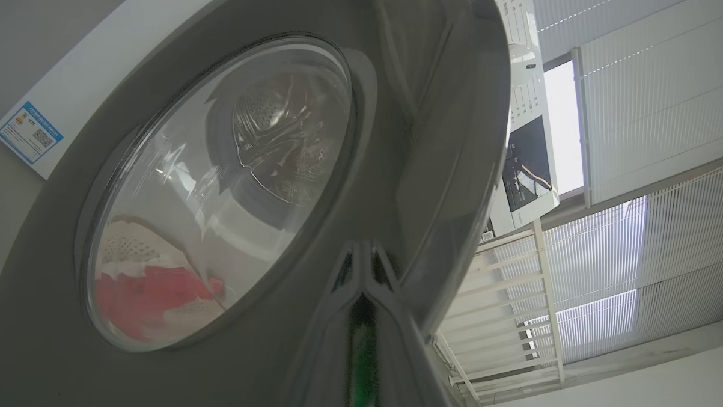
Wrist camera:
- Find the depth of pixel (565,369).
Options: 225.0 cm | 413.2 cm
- 225.0 cm
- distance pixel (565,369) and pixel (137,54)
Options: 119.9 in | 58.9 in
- 119.9 in
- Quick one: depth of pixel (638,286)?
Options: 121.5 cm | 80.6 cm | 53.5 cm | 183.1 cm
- 183.1 cm
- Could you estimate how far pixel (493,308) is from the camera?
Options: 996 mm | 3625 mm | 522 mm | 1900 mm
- 1900 mm
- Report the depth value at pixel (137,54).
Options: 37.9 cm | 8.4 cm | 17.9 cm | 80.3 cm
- 37.9 cm
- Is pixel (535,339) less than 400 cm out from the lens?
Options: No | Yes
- Yes
